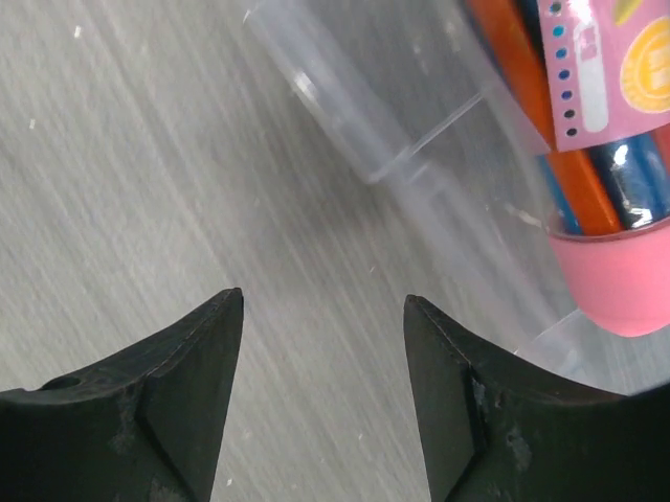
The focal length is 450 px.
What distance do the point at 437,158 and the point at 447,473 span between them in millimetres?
152

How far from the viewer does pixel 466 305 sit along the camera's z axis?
23.5cm

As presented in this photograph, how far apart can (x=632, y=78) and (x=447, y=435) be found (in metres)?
0.123

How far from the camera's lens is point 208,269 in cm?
22.1

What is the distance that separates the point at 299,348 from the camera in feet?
0.770

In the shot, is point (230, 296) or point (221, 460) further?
point (221, 460)

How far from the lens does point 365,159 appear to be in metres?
0.213

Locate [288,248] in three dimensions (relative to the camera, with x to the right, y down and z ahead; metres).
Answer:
(-0.023, -0.001, 0.221)

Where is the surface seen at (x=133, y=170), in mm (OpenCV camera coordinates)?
(-93, -37, 207)

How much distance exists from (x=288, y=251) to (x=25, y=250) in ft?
0.412

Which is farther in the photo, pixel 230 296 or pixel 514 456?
pixel 230 296

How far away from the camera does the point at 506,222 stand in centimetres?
22.5

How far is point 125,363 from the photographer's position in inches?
3.39

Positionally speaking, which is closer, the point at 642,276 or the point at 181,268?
the point at 642,276

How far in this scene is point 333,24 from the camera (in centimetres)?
19.7

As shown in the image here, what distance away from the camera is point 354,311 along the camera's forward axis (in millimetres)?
231

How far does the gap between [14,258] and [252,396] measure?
135mm

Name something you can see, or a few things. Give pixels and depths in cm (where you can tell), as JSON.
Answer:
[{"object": "desk", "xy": [92, 156], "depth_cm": 20.4}, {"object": "pink cap", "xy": [647, 261], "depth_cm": 15.4}, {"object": "clear drawer", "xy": [385, 136]}]
